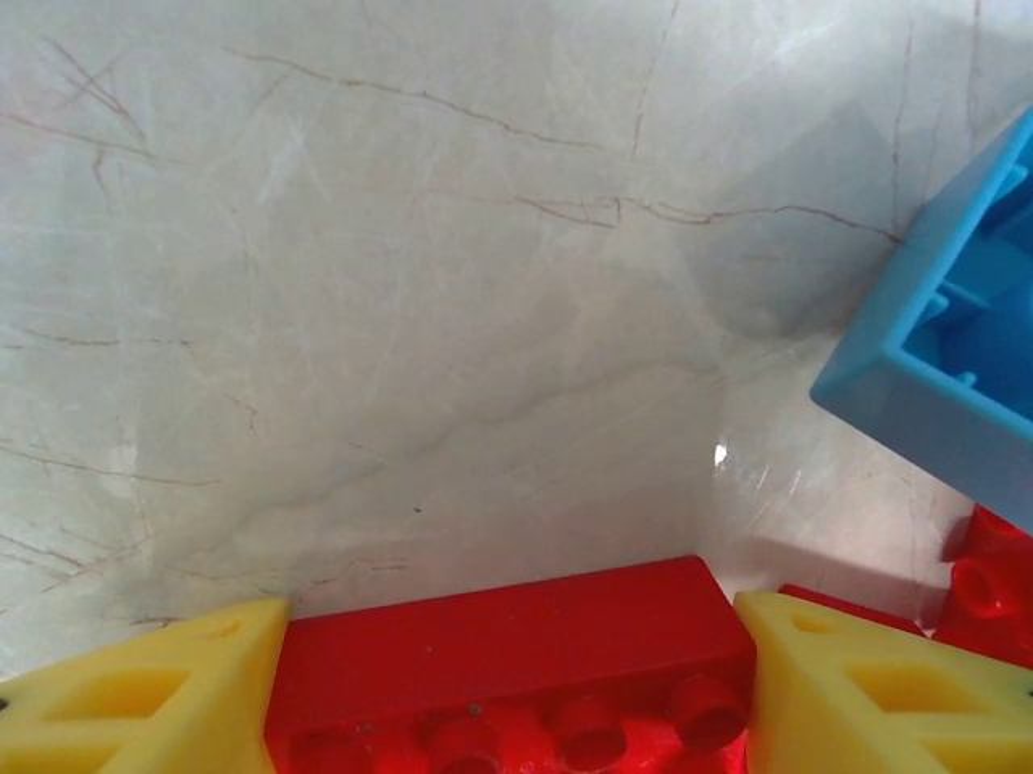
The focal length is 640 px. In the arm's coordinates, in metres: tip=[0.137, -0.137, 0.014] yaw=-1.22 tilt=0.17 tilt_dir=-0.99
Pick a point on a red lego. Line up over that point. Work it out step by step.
Red lego: at (517, 637)
Where the gripper would land: (512, 628)
Gap right in the image ~ 0.000 m
Gap up in the image ~ 0.005 m
Image right, in the arm's axes = (cos(yaw), sin(yaw)) = (cos(-1.22), sin(-1.22)) = (0.344, -0.939)
Image up, in the arm's axes = (-sin(yaw), cos(yaw)) = (0.939, 0.344)
Move = gap right * image right + gap up * image up = 0.000 * (0.344, -0.939) + 0.005 * (0.939, 0.344) = (0.005, 0.002) m
Target = tip + move = (0.137, -0.137) + (0.005, 0.002) = (0.142, -0.135) m
Distance to move = sqrt(0.005**2 + 0.002**2) = 0.005 m
Lined up before moving (within 0.02 m)? 0.005 < 0.02, so yes
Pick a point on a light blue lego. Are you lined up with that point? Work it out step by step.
Light blue lego: at (954, 357)
Where the gripper would land: (512, 628)
Gap right in the image ~ 0.043 m
Gap up in the image ~ 0.047 m
Image right, in the arm's axes = (cos(yaw), sin(yaw)) = (cos(-1.22), sin(-1.22)) = (0.344, -0.939)
Image up, in the arm's axes = (-sin(yaw), cos(yaw)) = (0.939, 0.344)
Move = gap right * image right + gap up * image up = 0.043 * (0.344, -0.939) + 0.047 * (0.939, 0.344) = (0.059, -0.024) m
Target = tip + move = (0.137, -0.137) + (0.059, -0.024) = (0.196, -0.161) m
Distance to move = sqrt(0.059**2 + (-0.024)**2) = 0.064 m
Lined up (within 0.02 m)? 0.064 >= 0.02, so no
